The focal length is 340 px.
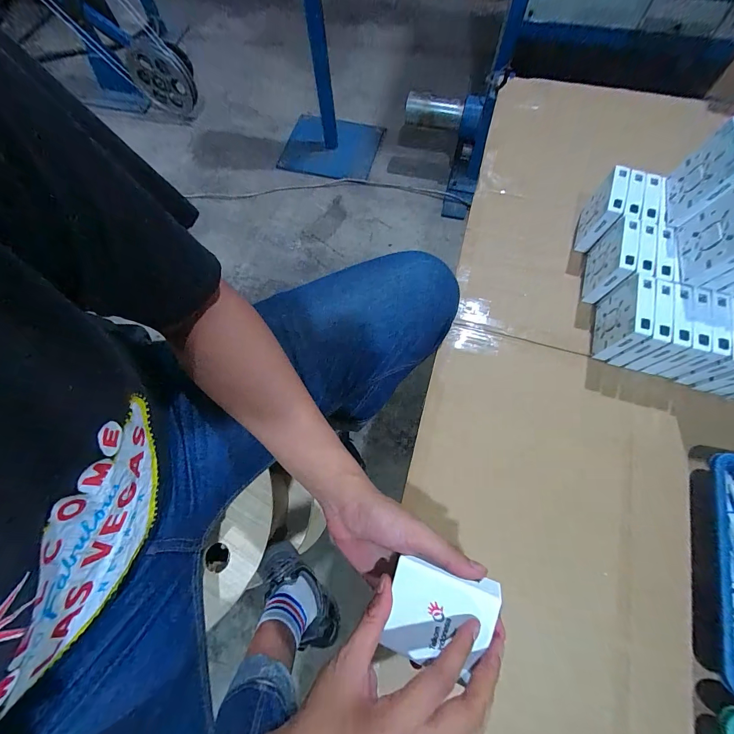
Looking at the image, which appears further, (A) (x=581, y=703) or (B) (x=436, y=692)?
(A) (x=581, y=703)

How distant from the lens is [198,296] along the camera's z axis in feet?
1.12

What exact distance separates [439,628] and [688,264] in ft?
1.64

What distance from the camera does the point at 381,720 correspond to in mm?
223

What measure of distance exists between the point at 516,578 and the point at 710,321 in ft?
1.28

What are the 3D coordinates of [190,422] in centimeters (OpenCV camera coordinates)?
(-19.8, 6.2, 37.7)

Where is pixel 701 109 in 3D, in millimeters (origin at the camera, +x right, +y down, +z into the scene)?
(631, -486, 634)

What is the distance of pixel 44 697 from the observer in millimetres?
293

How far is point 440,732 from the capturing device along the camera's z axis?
0.23 metres

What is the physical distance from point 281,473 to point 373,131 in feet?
5.46

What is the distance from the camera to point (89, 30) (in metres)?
1.40

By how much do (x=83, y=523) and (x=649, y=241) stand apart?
0.68 m

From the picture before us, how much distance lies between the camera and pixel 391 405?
3.974 ft

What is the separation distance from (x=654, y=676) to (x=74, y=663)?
0.57 m

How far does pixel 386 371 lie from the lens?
460mm

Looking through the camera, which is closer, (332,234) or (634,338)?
(634,338)

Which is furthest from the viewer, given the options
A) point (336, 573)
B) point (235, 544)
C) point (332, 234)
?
point (332, 234)

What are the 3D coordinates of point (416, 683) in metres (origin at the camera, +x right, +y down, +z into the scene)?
(0.035, 0.224, 0.238)

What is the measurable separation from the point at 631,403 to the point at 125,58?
2.24 m

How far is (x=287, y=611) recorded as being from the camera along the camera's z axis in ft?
2.02

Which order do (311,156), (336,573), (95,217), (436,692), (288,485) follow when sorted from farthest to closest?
(311,156)
(336,573)
(288,485)
(95,217)
(436,692)

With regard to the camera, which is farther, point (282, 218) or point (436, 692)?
point (282, 218)

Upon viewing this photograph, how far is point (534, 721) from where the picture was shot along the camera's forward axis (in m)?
0.37
